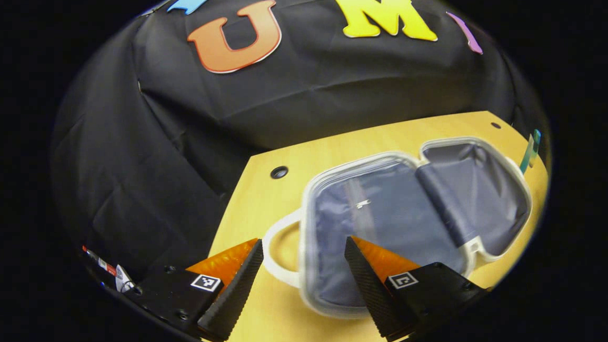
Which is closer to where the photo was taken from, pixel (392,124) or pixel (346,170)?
Pixel (346,170).
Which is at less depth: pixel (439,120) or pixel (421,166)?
Pixel (421,166).
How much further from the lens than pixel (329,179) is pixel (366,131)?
About 189 millimeters.
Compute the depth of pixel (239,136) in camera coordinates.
About 505 millimeters.
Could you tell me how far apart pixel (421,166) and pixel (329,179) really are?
About 170 millimeters.
